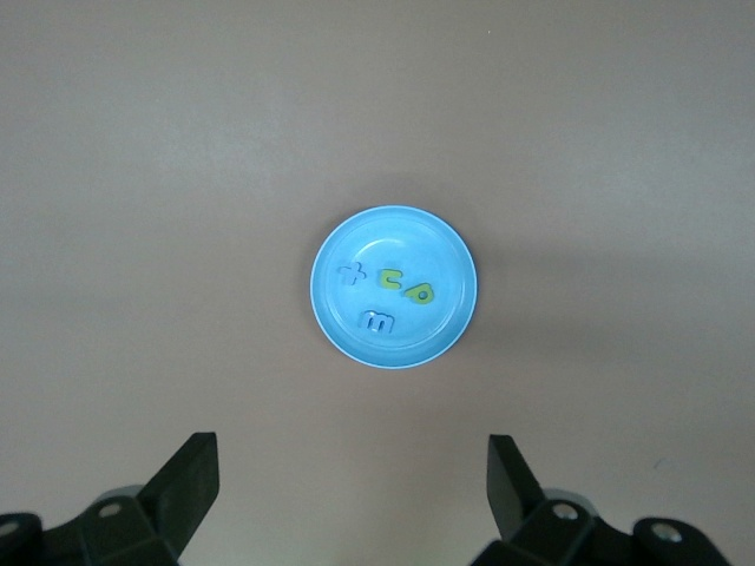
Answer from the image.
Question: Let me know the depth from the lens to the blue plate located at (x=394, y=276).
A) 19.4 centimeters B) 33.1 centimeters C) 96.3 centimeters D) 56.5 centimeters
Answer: D) 56.5 centimeters

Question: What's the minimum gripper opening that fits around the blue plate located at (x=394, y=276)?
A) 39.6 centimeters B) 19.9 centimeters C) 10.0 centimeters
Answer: B) 19.9 centimeters

